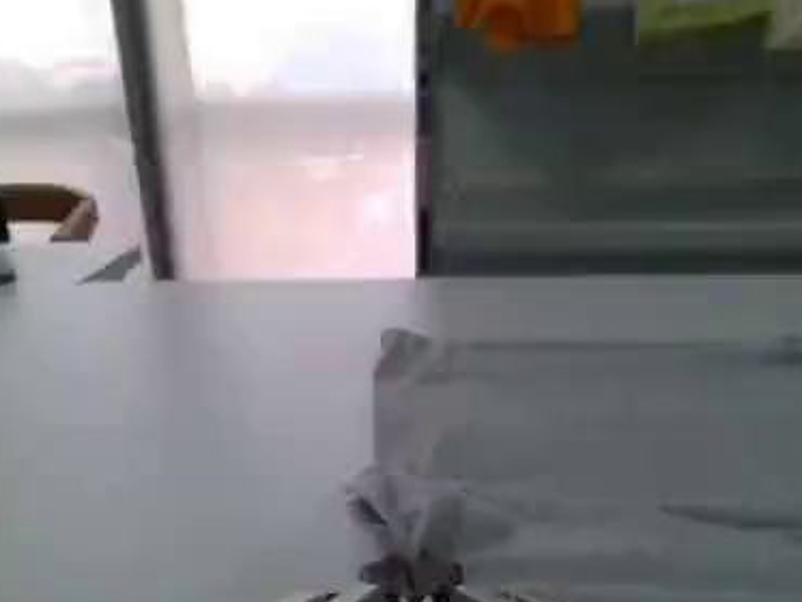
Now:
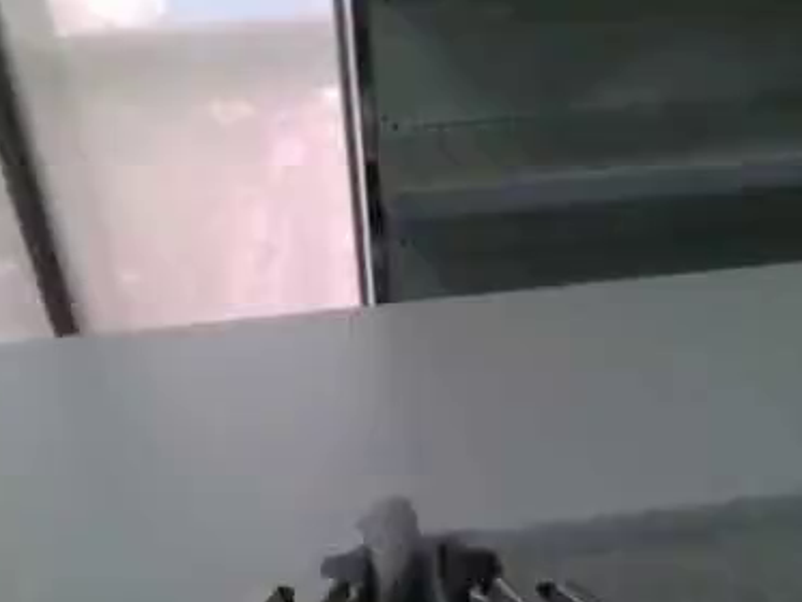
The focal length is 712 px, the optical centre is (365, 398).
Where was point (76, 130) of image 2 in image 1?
[200, 167]
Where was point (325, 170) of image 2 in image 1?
[396, 215]
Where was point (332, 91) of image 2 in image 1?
[408, 151]
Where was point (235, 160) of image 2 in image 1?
[324, 200]
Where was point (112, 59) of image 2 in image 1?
[237, 114]
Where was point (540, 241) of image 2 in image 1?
hidden
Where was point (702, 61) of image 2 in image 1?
[713, 149]
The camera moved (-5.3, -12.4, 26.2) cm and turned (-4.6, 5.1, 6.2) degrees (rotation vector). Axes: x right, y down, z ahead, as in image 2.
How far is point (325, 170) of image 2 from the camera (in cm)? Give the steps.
In image 1: (396, 215)
Lens distortion: small
Corrected for the turn = (396, 215) rotated by (4.6, -5.1, -6.2) degrees = (309, 154)
Disparity in x = 309 - 325 = -16 px
Pixels from centre = 309 - 365 = -56 px
Depth = (focal length · move right - pixels from centre · move ahead) / disparity = (712 · (-5.3) - (-56) · 26.2) / (-16) = (-3773.6 - (-1467.2)) / (-16) = -2306.4 / (-16) = 144.2 cm
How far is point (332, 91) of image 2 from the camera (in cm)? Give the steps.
In image 1: (408, 151)
Lens distortion: small
Corrected for the turn = (408, 151) rotated by (4.6, -5.1, -6.2) degrees = (314, 85)
Disparity in x = 314 - 332 = -18 px
Pixels from centre = 314 - 365 = -51 px
Depth = (focal length · move right - pixels from centre · move ahead) / disparity = (712 · (-5.3) - (-51) · 26.2) / (-18) = (-3773.6 - (-1336.2)) / (-18) = -2437.4 / (-18) = 135.4 cm
